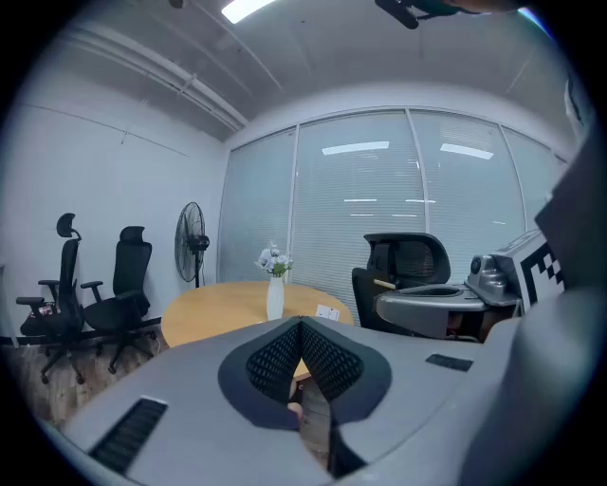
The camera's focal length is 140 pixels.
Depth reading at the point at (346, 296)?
About 1058 mm

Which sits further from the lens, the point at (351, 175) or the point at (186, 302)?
The point at (351, 175)

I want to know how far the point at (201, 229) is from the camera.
About 1105 mm

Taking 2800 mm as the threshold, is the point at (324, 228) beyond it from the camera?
No

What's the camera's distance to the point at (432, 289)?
About 141 mm

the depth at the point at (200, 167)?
About 1610 mm

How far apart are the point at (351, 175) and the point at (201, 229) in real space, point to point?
About 1364 mm

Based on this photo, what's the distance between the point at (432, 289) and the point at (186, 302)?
About 955 mm

